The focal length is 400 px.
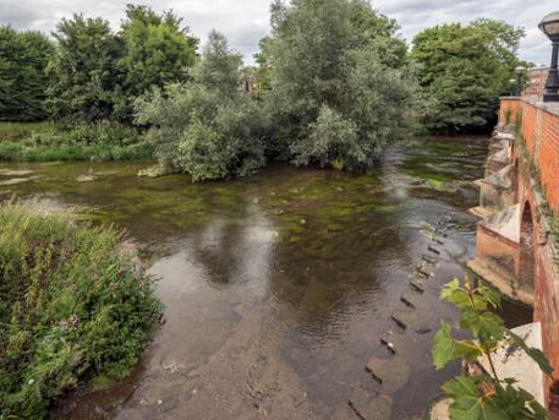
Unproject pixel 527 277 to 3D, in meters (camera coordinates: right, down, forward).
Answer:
(3.82, 1.03, 6.30)

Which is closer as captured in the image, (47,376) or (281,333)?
(47,376)

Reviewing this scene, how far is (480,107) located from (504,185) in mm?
16475

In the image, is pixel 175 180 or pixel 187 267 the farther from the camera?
pixel 175 180

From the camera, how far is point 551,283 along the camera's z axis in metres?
3.18

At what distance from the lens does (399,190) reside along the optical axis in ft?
44.9

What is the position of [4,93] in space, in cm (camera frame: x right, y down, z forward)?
(-860, -363, 1191)

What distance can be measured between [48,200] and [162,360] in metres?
9.62

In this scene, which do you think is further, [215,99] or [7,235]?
[215,99]

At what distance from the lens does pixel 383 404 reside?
13.9ft

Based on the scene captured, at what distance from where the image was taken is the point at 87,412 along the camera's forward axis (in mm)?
3937

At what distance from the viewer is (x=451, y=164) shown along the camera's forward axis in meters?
18.1

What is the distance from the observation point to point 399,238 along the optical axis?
9.35 meters

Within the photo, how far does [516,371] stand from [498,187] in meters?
8.35

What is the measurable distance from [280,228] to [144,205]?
4.77m

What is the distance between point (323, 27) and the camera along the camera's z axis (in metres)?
14.6

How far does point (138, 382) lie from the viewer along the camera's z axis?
175 inches

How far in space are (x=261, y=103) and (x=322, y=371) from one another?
1397 cm

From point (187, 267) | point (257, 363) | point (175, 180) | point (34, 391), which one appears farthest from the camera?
point (175, 180)

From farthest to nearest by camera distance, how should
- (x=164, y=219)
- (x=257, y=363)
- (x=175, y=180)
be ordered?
(x=175, y=180)
(x=164, y=219)
(x=257, y=363)

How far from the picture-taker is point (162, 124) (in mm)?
16406

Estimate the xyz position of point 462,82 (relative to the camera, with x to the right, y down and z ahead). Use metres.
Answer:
(11.11, -7.74, 24.12)

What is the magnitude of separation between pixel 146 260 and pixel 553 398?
698 centimetres
